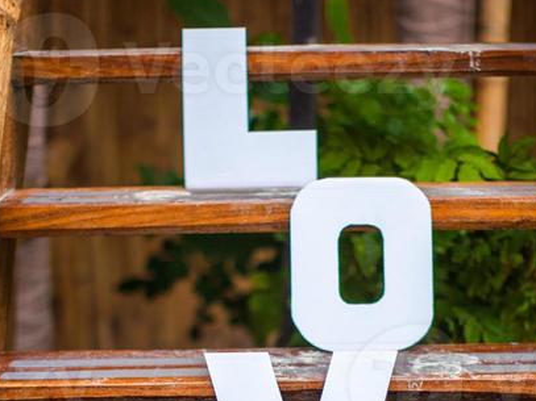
**Question:** narrower than 10 centimetres, the white letter o? True or false?
**Answer:** False

**Question:** Compute the depth of the leafy shrub in camera coordinates. Round it. Write numbers in words.
**Answer:** Three hundred nineteen centimetres

